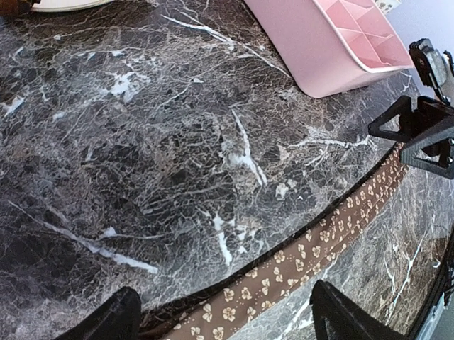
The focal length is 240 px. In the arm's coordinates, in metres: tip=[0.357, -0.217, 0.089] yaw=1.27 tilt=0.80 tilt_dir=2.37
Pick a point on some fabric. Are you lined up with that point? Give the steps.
Fabric: at (221, 315)
Where the gripper would land if it went straight down: (181, 275)
Gap right in the image ≈ 0.026 m
Gap up in the image ≈ -0.030 m
Image right, in the arm's axes = (cos(yaw), sin(yaw)) = (cos(1.27), sin(1.27)) = (0.296, 0.955)
Image up, in the arm's axes = (-sin(yaw), cos(yaw)) = (-0.955, 0.296)
Move = gap right × image right + gap up × image up = 0.026 × (0.296, 0.955) + (-0.030) × (-0.955, 0.296) = (0.036, 0.016) m
Goal = tip + move = (0.357, -0.217) + (0.036, 0.016) = (0.393, -0.201) m
Length of the move = √(0.036² + 0.016²) = 0.039 m
Lined up (within 0.02 m)? 0.039 ≥ 0.02, so no
